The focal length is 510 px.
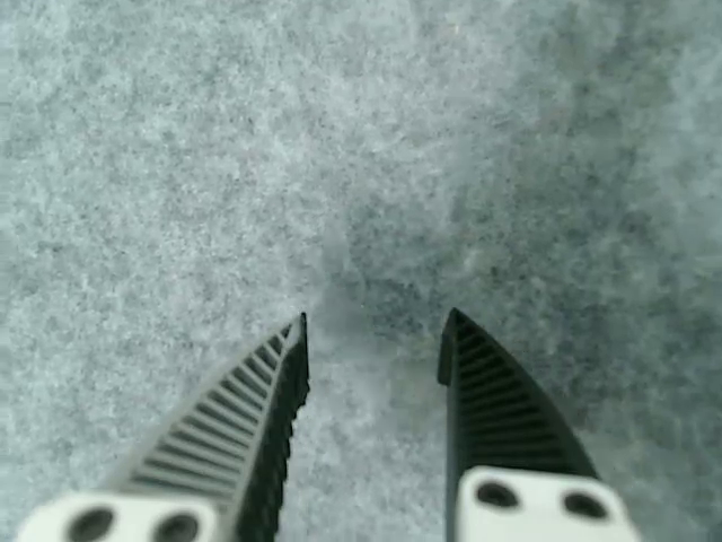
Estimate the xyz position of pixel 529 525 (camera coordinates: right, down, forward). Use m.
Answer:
(0.024, 0.035, 0.069)

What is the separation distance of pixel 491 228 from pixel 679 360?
0.155ft

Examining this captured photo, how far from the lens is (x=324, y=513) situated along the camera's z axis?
12.6 centimetres

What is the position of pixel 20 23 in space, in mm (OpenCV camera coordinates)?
(-91, -67, 142)

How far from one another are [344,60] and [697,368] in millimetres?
102

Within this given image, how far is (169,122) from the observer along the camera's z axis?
13.2 cm

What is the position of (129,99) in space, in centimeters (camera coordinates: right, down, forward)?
(-5.8, -4.3, 13.4)

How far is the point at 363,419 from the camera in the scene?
0.123m

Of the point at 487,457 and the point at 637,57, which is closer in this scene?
the point at 487,457

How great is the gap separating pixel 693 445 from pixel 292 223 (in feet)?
0.328

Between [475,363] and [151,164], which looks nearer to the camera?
[475,363]

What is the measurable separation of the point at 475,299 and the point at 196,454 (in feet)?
0.218

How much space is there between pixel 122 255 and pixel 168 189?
22 millimetres

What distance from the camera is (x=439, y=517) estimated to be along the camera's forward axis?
4.69 inches

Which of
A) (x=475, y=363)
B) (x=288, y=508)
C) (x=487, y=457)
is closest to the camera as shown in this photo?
(x=487, y=457)

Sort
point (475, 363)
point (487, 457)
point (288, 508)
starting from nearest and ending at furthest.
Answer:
point (487, 457)
point (475, 363)
point (288, 508)

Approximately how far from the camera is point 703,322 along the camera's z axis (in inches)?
4.17

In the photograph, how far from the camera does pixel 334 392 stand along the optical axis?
124 mm

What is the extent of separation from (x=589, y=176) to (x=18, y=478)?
172 millimetres

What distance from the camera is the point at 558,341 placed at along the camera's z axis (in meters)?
0.112

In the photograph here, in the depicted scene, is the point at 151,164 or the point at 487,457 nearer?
the point at 487,457

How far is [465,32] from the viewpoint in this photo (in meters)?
0.114

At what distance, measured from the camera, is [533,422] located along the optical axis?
89 millimetres
